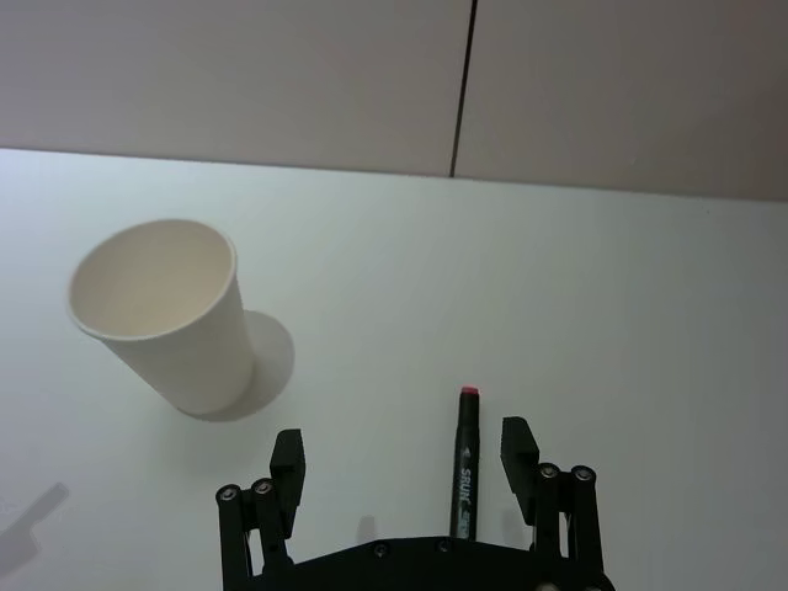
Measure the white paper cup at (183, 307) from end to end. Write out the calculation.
True span: about 12.0 cm
Endpoints: (105, 243), (253, 365)
Apparent span = sqrt((253 - 105)^2 + (365 - 243)^2) = 192 px
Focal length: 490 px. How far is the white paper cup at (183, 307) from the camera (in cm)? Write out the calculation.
Depth = focal length * true span / apparent span = 490 * 12.0 / 192 = 30.6 cm
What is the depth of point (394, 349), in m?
0.374
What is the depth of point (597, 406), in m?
0.350
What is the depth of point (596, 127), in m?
0.446
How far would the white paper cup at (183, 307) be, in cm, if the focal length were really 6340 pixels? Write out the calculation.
Depth = focal length * true span / apparent span = 6340 * 12.0 / 192 = 396.2 cm
